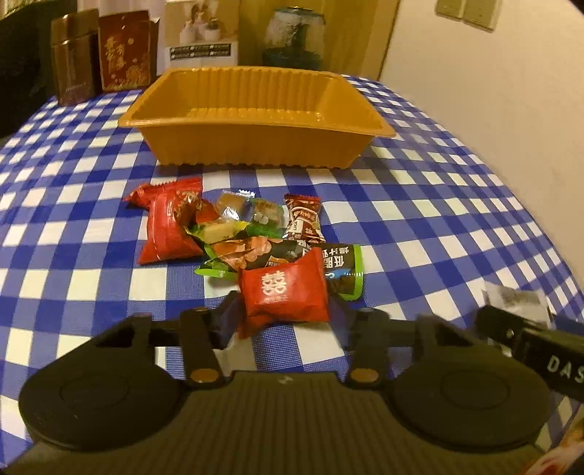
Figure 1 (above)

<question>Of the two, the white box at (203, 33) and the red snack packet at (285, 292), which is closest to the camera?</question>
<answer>red snack packet</answer>
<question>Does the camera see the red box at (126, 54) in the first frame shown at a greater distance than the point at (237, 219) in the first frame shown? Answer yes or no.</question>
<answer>yes</answer>
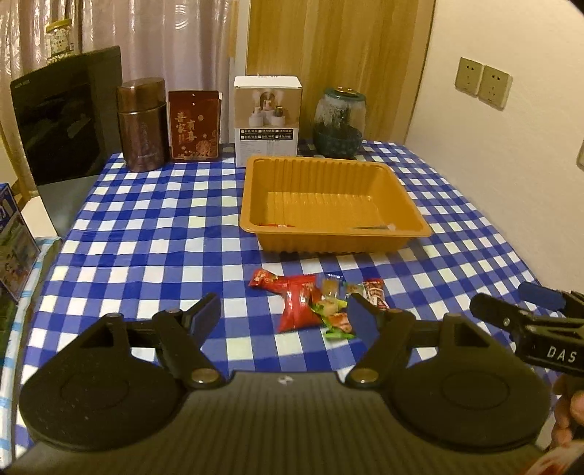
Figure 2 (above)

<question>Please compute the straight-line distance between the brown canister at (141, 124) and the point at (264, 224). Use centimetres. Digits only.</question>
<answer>33.7</answer>
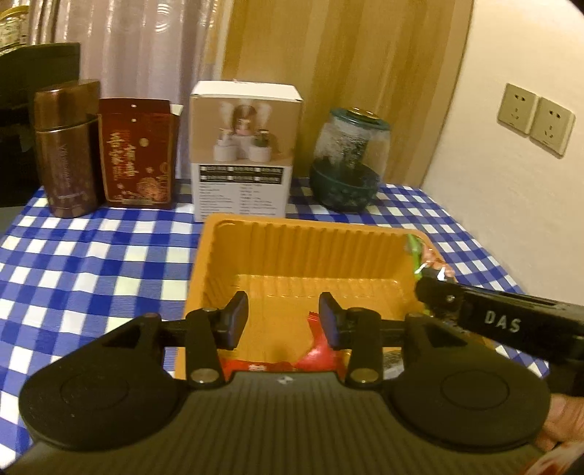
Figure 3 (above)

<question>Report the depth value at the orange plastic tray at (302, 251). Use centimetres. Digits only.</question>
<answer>31.2</answer>
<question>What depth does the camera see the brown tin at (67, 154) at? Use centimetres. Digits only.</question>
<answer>27.6</answer>
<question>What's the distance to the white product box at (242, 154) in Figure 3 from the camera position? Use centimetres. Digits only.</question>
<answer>33.2</answer>
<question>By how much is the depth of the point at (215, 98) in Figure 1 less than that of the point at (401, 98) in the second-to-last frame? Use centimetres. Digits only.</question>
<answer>31.7</answer>
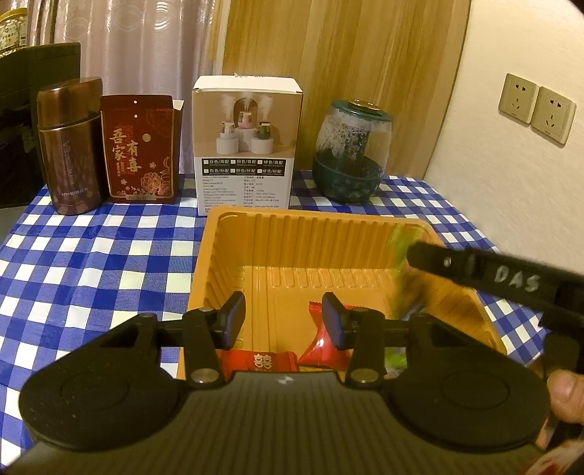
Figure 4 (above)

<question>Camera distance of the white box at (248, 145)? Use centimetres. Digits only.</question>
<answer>33.2</answer>
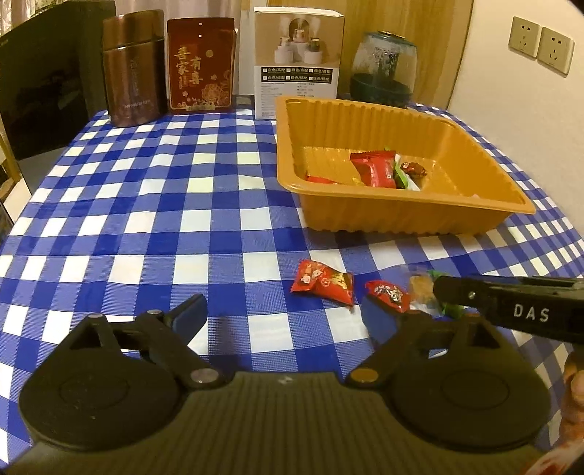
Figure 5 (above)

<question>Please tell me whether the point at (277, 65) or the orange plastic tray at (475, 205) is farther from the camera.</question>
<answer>point at (277, 65)</answer>
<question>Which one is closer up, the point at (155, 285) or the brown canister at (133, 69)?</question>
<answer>point at (155, 285)</answer>
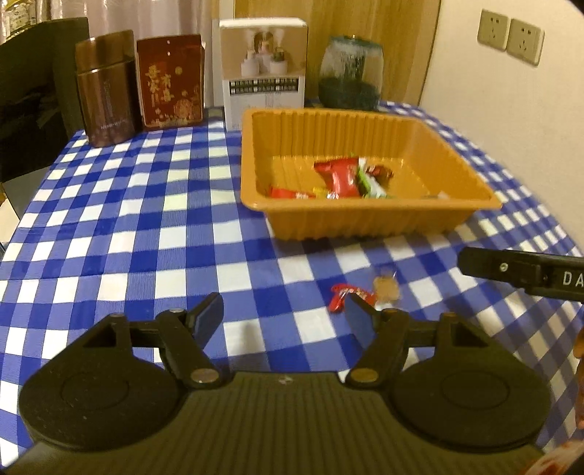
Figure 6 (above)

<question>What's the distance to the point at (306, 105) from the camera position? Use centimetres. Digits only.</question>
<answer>53.2</answer>
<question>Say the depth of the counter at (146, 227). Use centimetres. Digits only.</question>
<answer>26.0</answer>
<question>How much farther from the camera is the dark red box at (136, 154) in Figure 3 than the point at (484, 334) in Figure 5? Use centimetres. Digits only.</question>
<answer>25.8</answer>
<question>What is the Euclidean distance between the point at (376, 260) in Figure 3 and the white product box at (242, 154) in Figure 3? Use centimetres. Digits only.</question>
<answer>21.6</answer>
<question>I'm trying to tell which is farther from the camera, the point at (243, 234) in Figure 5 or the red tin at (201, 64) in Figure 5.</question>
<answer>red tin at (201, 64) in Figure 5</answer>
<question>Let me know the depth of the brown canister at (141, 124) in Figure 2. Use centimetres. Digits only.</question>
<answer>47.6</answer>
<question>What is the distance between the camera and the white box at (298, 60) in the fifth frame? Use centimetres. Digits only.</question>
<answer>35.5</answer>
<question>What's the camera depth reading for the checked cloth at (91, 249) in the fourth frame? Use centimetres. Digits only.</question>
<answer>28.6</answer>
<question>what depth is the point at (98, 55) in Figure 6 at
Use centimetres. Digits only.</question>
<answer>28.2</answer>
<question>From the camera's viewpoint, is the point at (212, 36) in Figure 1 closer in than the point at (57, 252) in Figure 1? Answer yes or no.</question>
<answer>no</answer>
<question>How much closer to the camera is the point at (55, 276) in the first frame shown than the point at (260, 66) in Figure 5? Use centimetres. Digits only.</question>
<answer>19.9</answer>
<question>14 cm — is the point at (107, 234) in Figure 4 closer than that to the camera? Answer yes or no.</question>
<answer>no</answer>
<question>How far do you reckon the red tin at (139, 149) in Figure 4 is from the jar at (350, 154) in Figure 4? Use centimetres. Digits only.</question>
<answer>31.2</answer>
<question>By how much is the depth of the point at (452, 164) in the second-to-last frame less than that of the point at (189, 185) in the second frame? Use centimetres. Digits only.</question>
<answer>18.4</answer>
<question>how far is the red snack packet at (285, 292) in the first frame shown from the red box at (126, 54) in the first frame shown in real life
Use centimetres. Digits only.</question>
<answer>52.5</answer>
